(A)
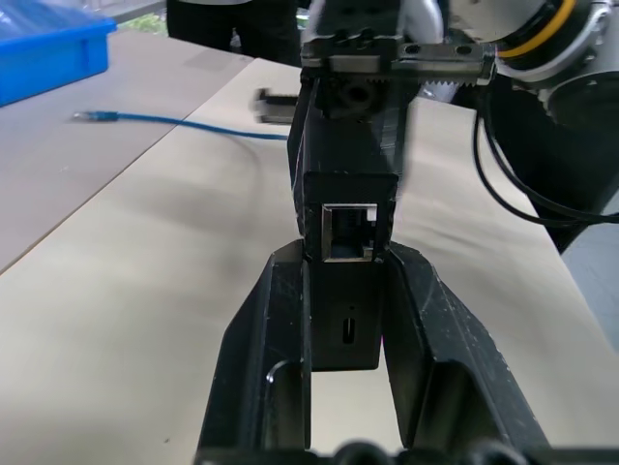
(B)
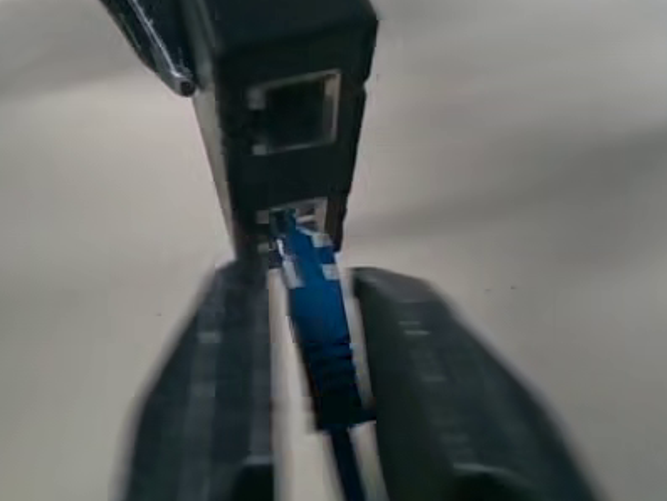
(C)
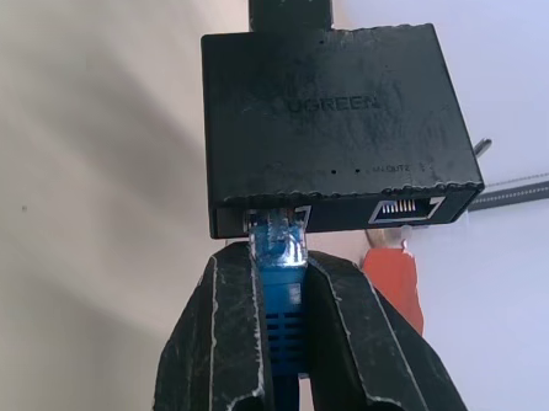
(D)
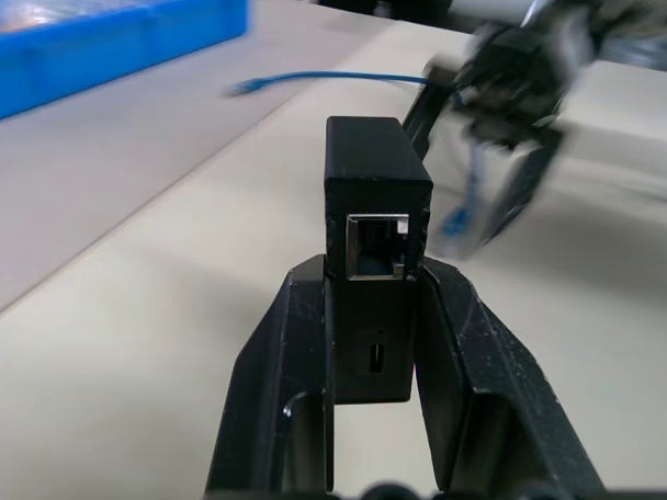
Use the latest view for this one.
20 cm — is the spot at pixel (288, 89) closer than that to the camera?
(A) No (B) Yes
(A) No
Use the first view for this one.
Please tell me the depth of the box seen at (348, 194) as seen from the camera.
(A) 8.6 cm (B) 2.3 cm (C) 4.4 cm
(A) 8.6 cm
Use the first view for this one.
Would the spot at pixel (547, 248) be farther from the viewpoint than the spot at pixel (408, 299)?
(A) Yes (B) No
(A) Yes
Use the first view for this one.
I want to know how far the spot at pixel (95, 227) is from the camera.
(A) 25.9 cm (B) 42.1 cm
(A) 25.9 cm
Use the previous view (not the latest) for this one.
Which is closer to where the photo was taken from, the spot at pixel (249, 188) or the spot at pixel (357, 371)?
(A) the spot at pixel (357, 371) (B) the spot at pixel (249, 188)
(A) the spot at pixel (357, 371)
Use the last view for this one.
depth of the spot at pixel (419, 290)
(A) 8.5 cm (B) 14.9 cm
(A) 8.5 cm
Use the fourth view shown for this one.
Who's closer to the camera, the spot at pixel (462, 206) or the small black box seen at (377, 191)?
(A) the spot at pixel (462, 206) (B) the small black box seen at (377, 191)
(B) the small black box seen at (377, 191)
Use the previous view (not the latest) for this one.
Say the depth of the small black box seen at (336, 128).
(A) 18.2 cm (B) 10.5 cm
(B) 10.5 cm
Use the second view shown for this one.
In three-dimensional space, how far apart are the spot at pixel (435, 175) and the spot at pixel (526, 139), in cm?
3.2 cm
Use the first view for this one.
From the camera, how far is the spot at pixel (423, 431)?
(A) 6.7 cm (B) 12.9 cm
(A) 6.7 cm
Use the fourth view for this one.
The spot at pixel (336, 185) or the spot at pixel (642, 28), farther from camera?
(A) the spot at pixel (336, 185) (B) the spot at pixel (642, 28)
(B) the spot at pixel (642, 28)
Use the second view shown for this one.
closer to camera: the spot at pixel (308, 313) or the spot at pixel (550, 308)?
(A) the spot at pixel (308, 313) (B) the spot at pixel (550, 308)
(A) the spot at pixel (308, 313)
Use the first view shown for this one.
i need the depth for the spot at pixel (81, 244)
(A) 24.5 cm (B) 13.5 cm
(A) 24.5 cm
